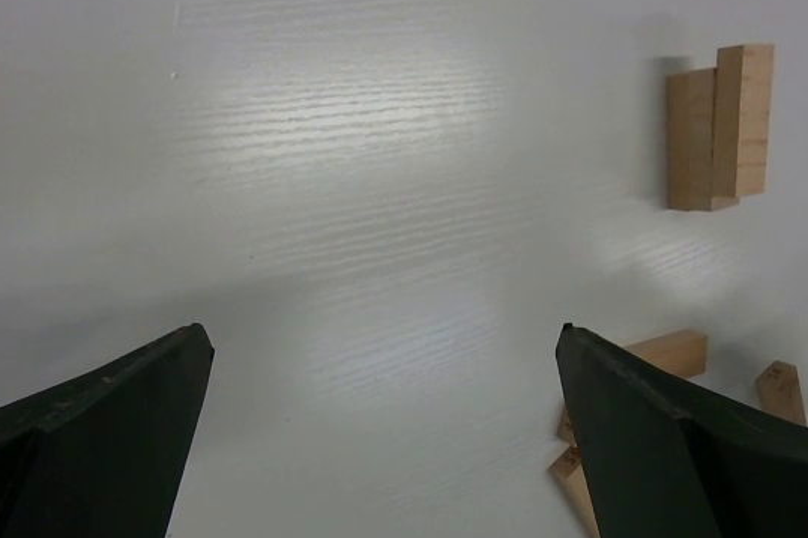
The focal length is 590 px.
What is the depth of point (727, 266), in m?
0.372
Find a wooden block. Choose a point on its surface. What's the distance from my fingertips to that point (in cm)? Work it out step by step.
Where the fingertips would meet: at (380, 340), depth ≈ 14.9 cm
Wooden block: at (747, 66), depth ≈ 28.6 cm
Forward = object depth − fingertip depth = 28.6 − 14.9 = 13.7 cm
Right of the fingertips ≈ 17.4 cm
Down from the fingertips ≈ -11.7 cm
Straight-line distance = √(forward² + right² + down²) = √(13.7² + 17.4² + (-11.7)²) = 25.0 cm
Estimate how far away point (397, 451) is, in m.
0.281
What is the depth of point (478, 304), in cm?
28.8
